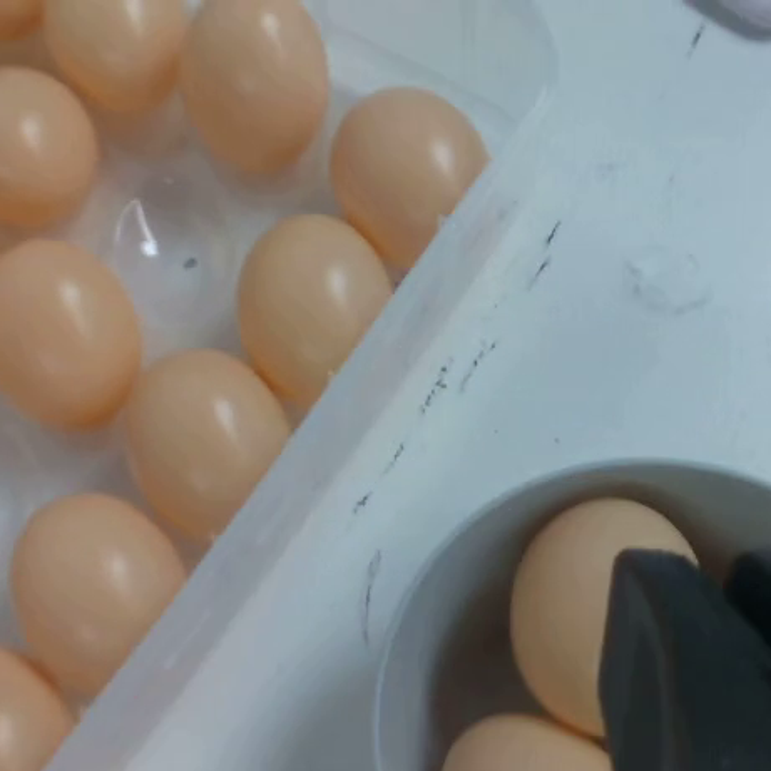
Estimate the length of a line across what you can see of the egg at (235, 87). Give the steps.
Actual size ≈ 4.2 cm
Endpoints: (181, 87), (328, 87)
Apparent size = 328 − 181 = 147 px
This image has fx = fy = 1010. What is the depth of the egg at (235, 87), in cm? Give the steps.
Depth = focal length × actual size ÷ apparent size = 1010 × 4.2 ÷ 147 = 28.9 cm
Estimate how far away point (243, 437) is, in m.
0.246
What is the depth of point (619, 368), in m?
0.290
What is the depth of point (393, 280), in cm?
27.2
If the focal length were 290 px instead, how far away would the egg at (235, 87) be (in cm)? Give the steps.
Depth = focal length × actual size ÷ apparent size = 290 × 4.2 ÷ 147 = 8.3 cm
